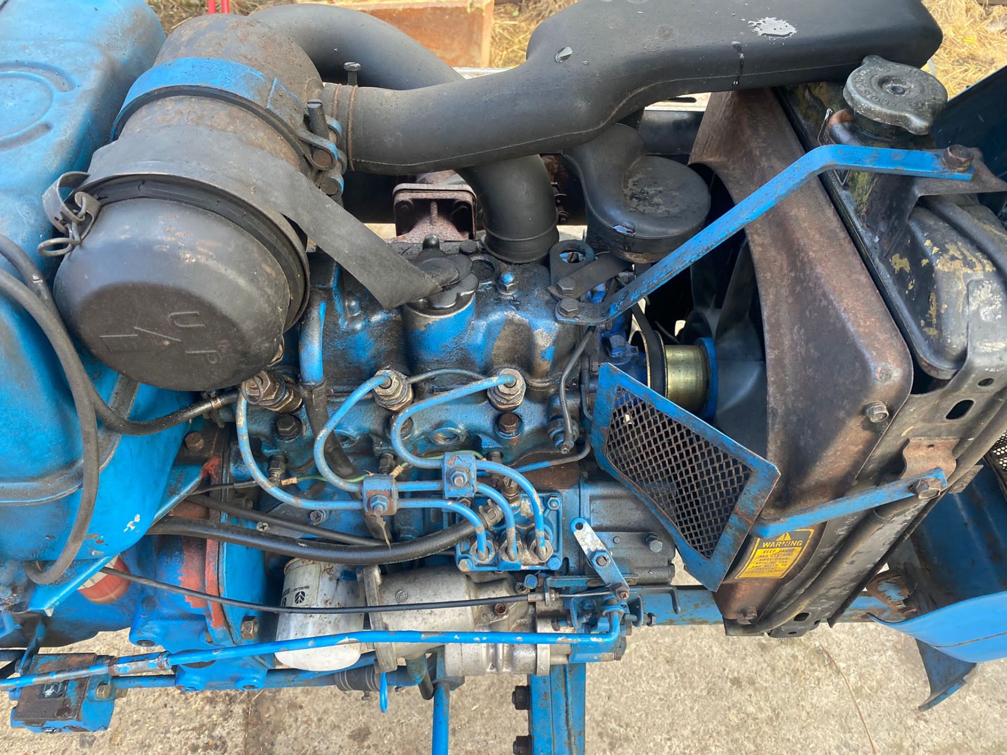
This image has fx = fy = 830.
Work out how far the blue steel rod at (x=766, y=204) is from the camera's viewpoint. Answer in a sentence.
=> The estimated depth of the blue steel rod at (x=766, y=204) from the camera is 73.8 centimetres.
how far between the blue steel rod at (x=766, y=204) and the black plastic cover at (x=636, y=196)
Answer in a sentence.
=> The Euclidean distance from the blue steel rod at (x=766, y=204) to the black plastic cover at (x=636, y=196) measures 16.4 centimetres.
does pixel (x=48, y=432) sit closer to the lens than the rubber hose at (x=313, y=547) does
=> yep
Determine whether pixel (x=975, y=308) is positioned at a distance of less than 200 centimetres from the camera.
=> yep
